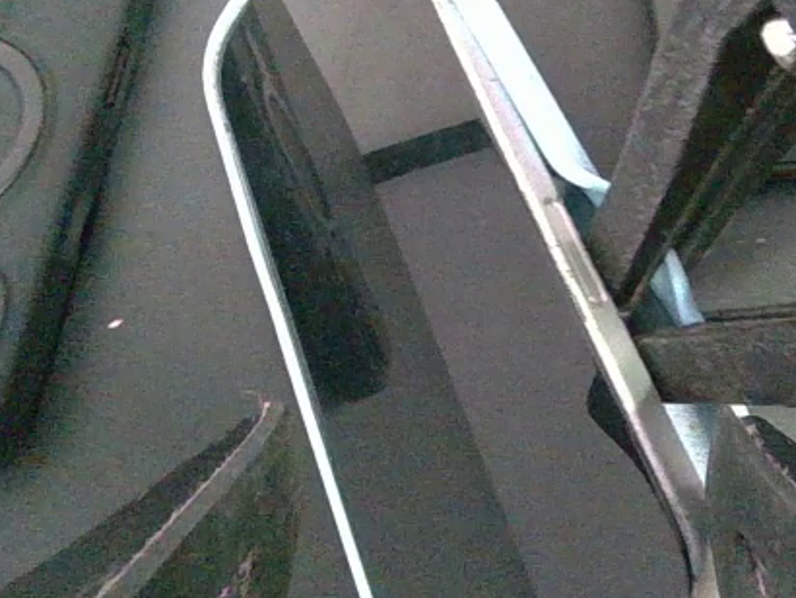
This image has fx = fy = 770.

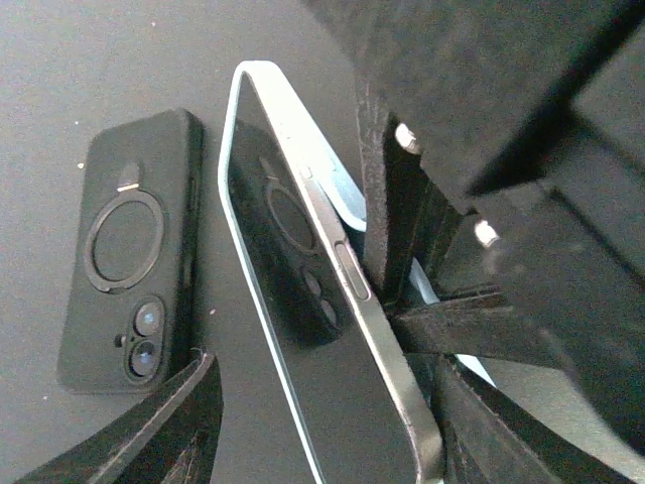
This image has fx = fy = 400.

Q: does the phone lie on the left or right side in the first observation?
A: Left.
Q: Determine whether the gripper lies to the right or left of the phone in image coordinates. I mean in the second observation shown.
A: Right.
